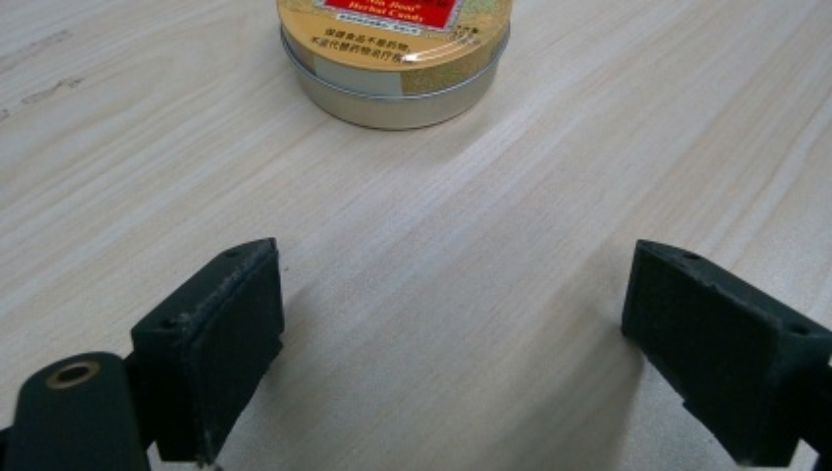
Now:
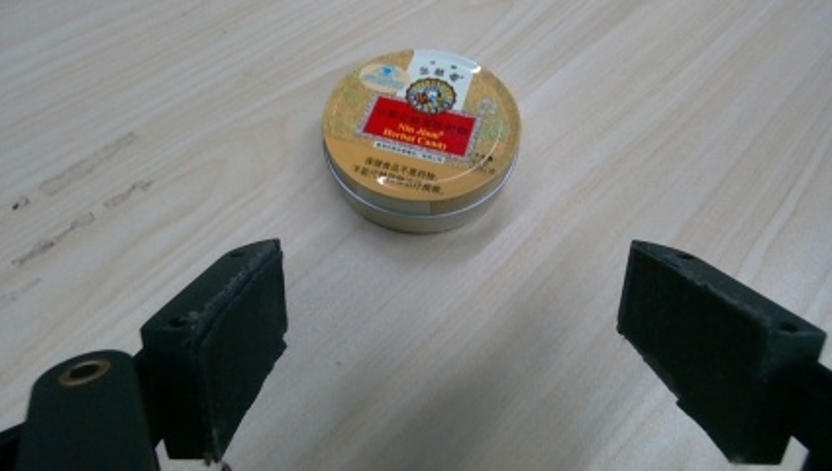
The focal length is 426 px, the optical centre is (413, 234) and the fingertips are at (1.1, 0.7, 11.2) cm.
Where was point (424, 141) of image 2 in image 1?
[396, 14]
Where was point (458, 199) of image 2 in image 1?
[435, 71]
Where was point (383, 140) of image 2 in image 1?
[348, 12]
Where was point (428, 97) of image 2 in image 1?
out of view
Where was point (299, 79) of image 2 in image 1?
out of view
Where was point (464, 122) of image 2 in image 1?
out of view
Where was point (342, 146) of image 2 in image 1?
[299, 18]
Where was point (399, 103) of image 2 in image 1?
out of view
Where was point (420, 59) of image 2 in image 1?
out of view
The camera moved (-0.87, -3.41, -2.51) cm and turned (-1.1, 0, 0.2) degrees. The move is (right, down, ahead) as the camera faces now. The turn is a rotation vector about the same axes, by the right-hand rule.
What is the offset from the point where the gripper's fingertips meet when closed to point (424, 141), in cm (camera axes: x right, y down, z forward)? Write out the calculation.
Same point in image 1: (396, 14)
Lens distortion: small
With the camera's turn undone = (396, 14) rotated by (1.1, 0, -0.2) degrees = (395, 4)
Parallax in y = 4 - 141 = -137 px
Pixels from centre = 4 - 234 = -230 px
Depth = (focal length × move down - pixels from centre × move ahead) / parallax = (426 × (-3.41) - (-230) × (-2.51)) / (-137) = (-1452.66 - 577.3) / (-137) = -2029.96 / (-137) = 14.8 cm
Right of the camera = (x - centre x) × depth / focal length = (424 - 413) × 14.8 / 426 = 0.4 cm
Down from the camera = (y - centre y) × depth / focal length = (141 - 234) × 14.8 / 426 = -3.2 cm
Offset = (right, down, depth) - fingertips = (0.4, -3.2, 14.8) - (1.1, 0.7, 11.2) = (-0.7, -3.9, 3.6) cm
Would the fingertips close on that exact spot? no
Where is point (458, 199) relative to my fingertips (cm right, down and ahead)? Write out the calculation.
Same point in image 1: (435, 71)
Lens distortion: small
With the camera's turn undone = (435, 71) rotated by (1.1, 0, -0.2) degrees = (435, 61)
Parallax in y = 61 - 199 = -138 px
Pixels from centre = 61 - 234 = -173 px
Depth = (focal length × move down - pixels from centre × move ahead) / parallax = (426 × (-3.41) - (-173) × (-2.51)) / (-138) = (-1452.66 - 434.23) / (-138) = -1886.89 / (-138) = 13.7 cm
Right of the camera = (x - centre x) × depth / focal length = (458 - 413) × 13.7 / 426 = 1.4 cm
Down from the camera = (y - centre y) × depth / focal length = (199 - 234) × 13.7 / 426 = -1.1 cm
Offset = (right, down, depth) - fingertips = (1.4, -1.1, 13.7) - (1.1, 0.7, 11.2) = (0.3, -1.8, 2.5) cm
Would the fingertips close on that exact spot? no
